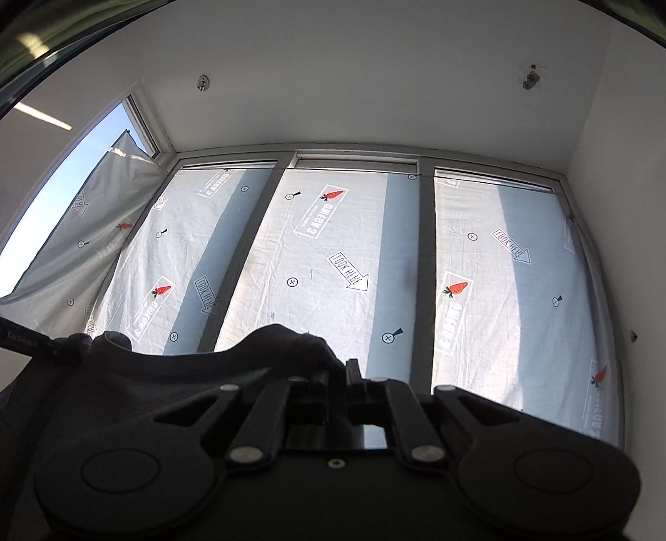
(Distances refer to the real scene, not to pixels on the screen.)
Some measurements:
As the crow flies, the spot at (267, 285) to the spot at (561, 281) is 0.846 meters.
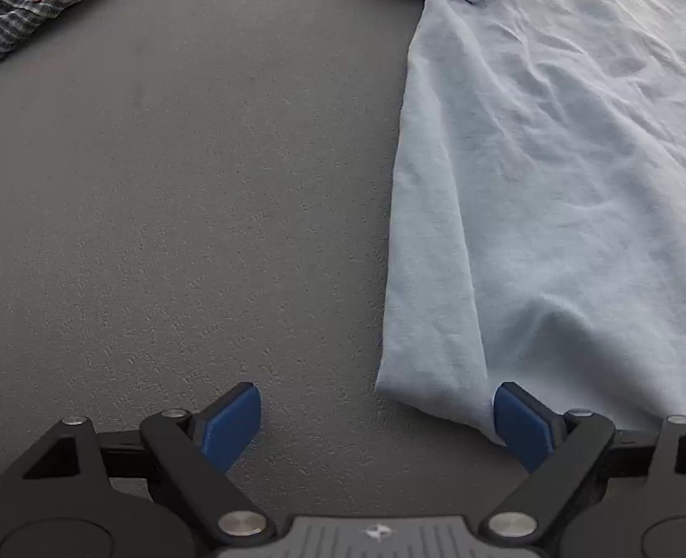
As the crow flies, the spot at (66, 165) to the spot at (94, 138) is 0.023 meters.
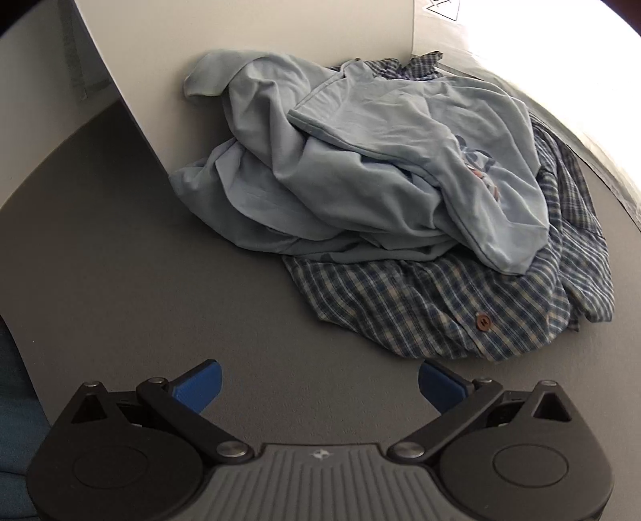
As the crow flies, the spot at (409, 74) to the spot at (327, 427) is 0.351 meters.
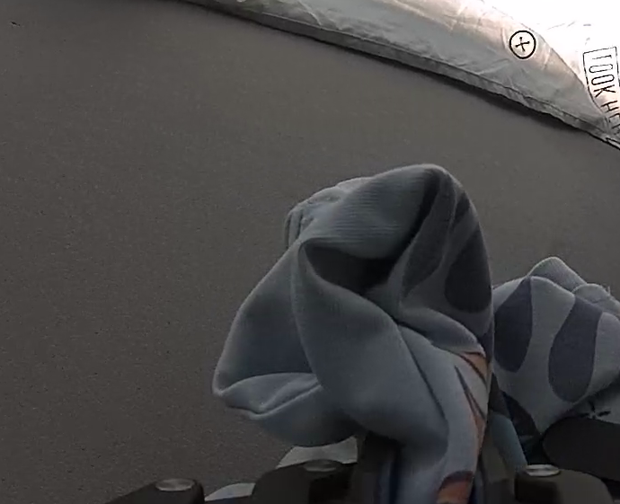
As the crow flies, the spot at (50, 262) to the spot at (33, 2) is 0.227 meters.
